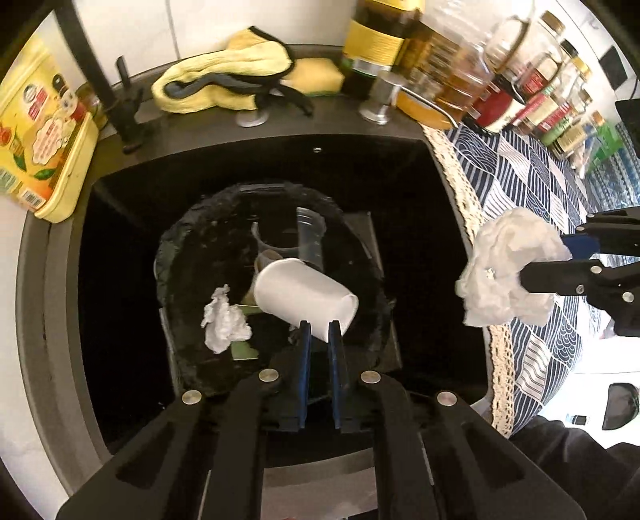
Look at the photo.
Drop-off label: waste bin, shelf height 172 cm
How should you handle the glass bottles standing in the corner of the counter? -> Grip them gently but firmly and keep them upright so they don't tip or break.
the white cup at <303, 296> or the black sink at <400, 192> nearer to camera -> white cup
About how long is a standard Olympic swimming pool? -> 50 metres
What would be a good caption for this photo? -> Robot grippers tidy up trash over a black kitchen sink.
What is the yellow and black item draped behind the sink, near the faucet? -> A cloth or pair of gloves
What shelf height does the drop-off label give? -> 172 cm
